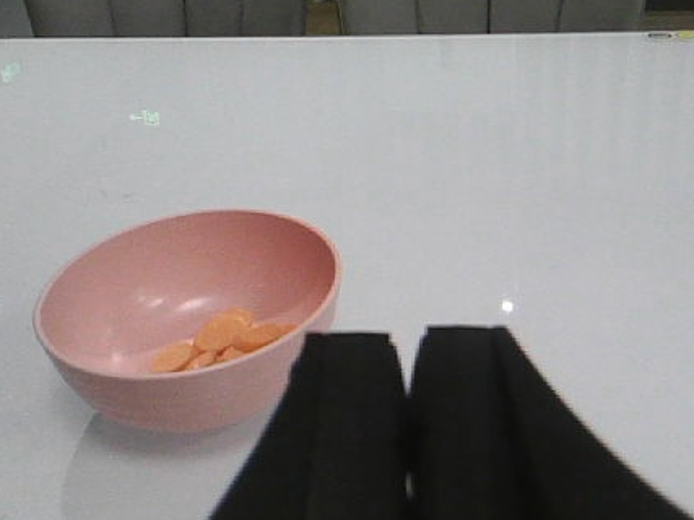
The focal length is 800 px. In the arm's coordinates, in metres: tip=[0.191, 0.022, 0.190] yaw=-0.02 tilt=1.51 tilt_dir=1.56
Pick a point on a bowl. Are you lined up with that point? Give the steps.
Bowl: pixel (138, 294)
Where the gripper would land if it went straight down: below the image
Gap right in the image ≈ -0.146 m
Gap up in the image ≈ 0.254 m
Image right, in the arm's axes = (cos(yaw), sin(yaw)) = (cos(-0.02), sin(-0.02)) = (1.000, -0.020)
Image up, in the arm's axes = (-sin(yaw), cos(yaw)) = (0.020, 1.000)
Move = gap right · image right + gap up · image up = -0.146 · (1.000, -0.020) + 0.254 · (0.020, 1.000) = (-0.141, 0.257) m
Target = tip + move = (0.191, 0.022) + (-0.141, 0.257) = (0.050, 0.279) m
Length of the move = √((-0.141)² + 0.257²) = 0.293 m
Lined up (within 0.02 m)? 0.293 ≥ 0.02, so no
